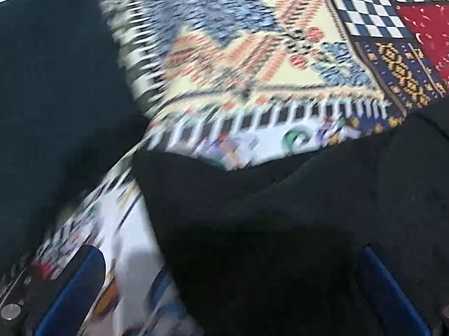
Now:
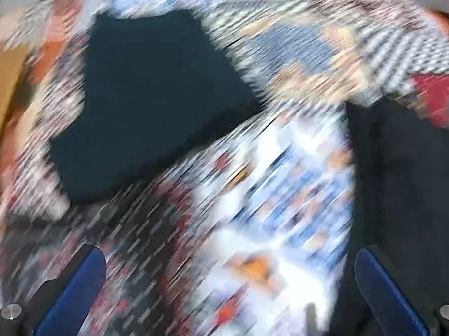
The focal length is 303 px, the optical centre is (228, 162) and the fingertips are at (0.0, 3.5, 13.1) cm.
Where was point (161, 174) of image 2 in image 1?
[42, 242]
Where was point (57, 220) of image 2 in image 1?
out of view
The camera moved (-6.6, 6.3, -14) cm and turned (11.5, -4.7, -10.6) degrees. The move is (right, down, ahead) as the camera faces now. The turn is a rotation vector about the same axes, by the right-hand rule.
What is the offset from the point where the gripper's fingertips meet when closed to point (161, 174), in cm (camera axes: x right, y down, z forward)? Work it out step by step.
Match in image 1: (42, 242)
Lens distortion: too large to triangulate
Depth by eye ≈ 32.3 cm
Right of the camera = (x - centre x) · depth / focal length = (161 - 228) · 32.3 / 303 = -7.1 cm
Down from the camera = (y - centre y) · depth / focal length = (174 - 162) · 32.3 / 303 = 1.3 cm
From the fingertips = (right, down, depth) - fingertips = (-7.1, 1.3, 32.3) - (0.0, 3.5, 13.1) = (-7.1, -2.2, 19.2) cm
Would the fingertips close on that exact spot? no
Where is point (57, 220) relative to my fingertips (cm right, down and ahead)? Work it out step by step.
Match in image 1: out of view, so can't triangulate
Depth by eye ≈ 29.0 cm
Right of the camera ≈ -18.7 cm
Down from the camera ≈ 6.3 cm
From the fingertips = (right, down, depth) - fingertips = (-18.7, 6.3, 29.0) - (0.0, 3.5, 13.1) = (-18.7, 2.8, 15.9) cm
Would the fingertips close on that exact spot? no
